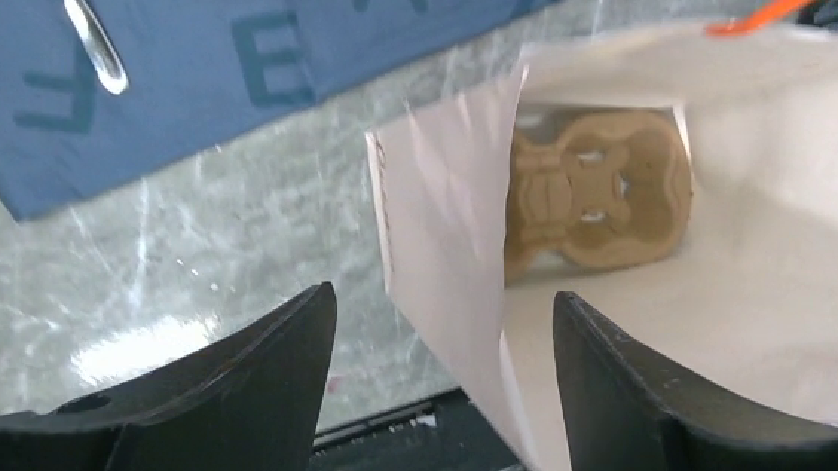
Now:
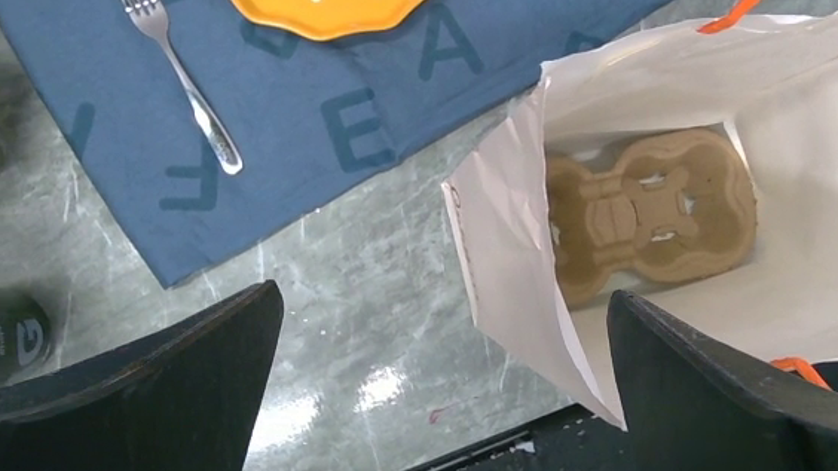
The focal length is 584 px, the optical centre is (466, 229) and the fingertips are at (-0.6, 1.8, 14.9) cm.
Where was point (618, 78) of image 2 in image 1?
[594, 65]
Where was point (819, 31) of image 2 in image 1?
[815, 43]
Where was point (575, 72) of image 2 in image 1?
[557, 60]
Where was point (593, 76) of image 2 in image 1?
[570, 64]
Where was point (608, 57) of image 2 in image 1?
[595, 47]
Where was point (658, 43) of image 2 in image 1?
[658, 39]
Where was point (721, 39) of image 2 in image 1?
[721, 41]
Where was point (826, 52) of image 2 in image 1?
[804, 60]
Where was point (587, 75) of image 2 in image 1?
[565, 64]
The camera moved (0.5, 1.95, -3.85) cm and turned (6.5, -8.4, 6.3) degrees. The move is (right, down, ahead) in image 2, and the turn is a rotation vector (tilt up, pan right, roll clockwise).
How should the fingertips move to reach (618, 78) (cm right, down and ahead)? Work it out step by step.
Same point in image 1: (594, 65)
Lens distortion: small
Corrected for the turn = (594, 65) rotated by (-6.5, 8.4, -6.3) degrees = (667, 111)
Shift in x = 667 - 618 = 49 px
Pixels from centre = 667 - 466 = 201 px
Depth = (focal length * move right - pixels from centre * move ahead) / shift = (584 * 0.5 - 201 * (-3.85)) / 49 = (292 - (-773.85)) / 49 = 1065.85 / 49 = 21.8 cm
Right of the camera = (x - centre x) * depth / focal length = (618 - 466) * 21.8 / 584 = 5.7 cm
Down from the camera = (y - centre y) * depth / focal length = (78 - 229) * 21.8 / 584 = -5.6 cm
Offset = (right, down, depth) - fingertips = (5.7, -5.6, 21.8) - (-0.6, 1.8, 14.9) = (6.3, -7.4, 6.9) cm
Between the fingers? no
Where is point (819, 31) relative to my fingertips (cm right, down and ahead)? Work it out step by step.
Same point in image 1: (815, 43)
Lens distortion: small
Corrected for the turn = (815, 43) rotated by (-6.5, 8.4, -6.3) degrees = (906, 55)
Shift in x = 906 - 819 = 87 px
Pixels from centre = 906 - 466 = 440 px
Depth = (focal length * move right - pixels from centre * move ahead) / shift = (584 * 0.5 - 440 * (-3.85)) / 87 = (292 - (-1694)) / 87 = 1986 / 87 = 22.8 cm
Right of the camera: about 14.0 cm
Down from the camera: about -7.8 cm
Offset = (right, down, depth) - fingertips = (14.0, -7.8, 22.8) - (-0.6, 1.8, 14.9) = (14.6, -9.6, 7.9) cm
Between the fingers? no
